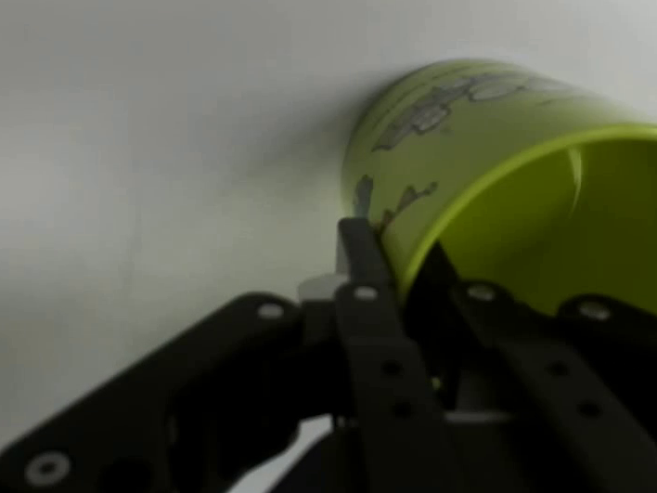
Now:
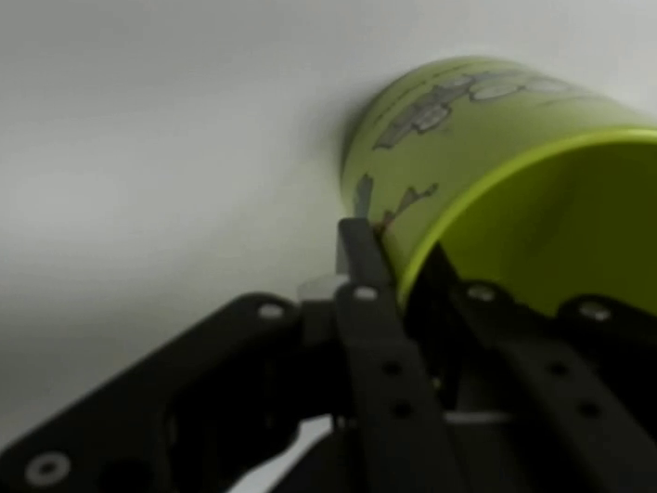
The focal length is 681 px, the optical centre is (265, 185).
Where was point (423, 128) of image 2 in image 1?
moved
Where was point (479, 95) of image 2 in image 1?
moved
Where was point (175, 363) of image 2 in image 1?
on the gripper
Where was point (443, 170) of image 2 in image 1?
moved
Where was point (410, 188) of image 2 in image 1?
moved
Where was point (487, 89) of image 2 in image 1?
moved
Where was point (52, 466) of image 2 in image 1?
on the gripper
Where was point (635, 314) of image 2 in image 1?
on the gripper
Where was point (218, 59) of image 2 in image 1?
out of view
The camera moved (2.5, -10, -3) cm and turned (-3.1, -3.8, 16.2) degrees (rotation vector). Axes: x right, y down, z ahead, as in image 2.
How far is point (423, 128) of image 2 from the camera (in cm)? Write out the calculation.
Same point in image 1: it moved, so can't triangulate
Depth ≈ 17.0 cm
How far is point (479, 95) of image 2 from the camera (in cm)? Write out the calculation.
Same point in image 1: it moved, so can't triangulate
Depth ≈ 16.9 cm
